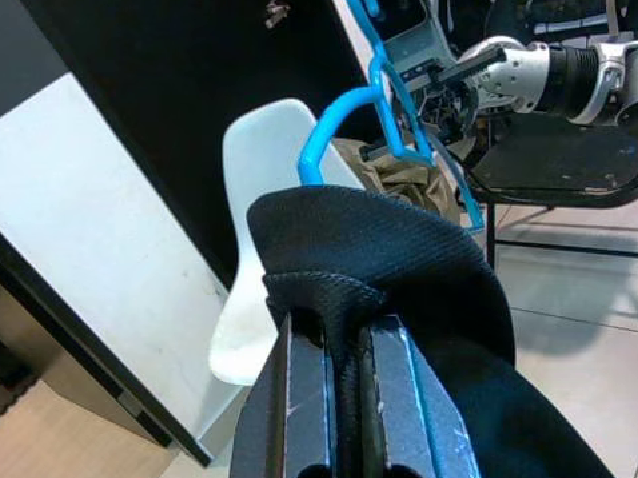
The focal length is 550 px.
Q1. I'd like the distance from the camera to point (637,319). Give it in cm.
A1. Roughly 129.4 centimeters.

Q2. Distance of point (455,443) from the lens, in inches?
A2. Roughly 2.8 inches.

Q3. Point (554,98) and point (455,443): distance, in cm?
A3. Roughly 41.4 centimeters.

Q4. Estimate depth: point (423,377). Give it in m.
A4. Roughly 0.080 meters.

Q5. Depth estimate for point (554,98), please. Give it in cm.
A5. Roughly 42.7 centimeters.

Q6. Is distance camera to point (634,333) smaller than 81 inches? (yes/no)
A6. Yes.

